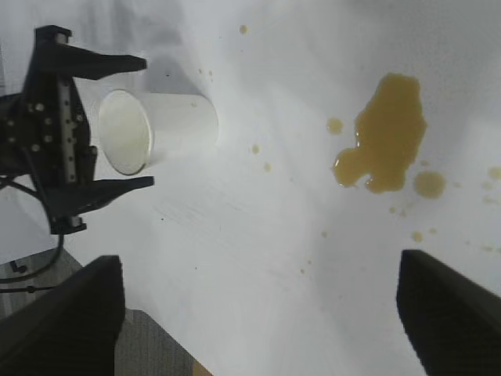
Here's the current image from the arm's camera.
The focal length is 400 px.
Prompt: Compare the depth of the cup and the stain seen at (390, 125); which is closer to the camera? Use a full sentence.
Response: Between the stain seen at (390, 125) and the cup, the nearer to the camera turns out to be the stain.

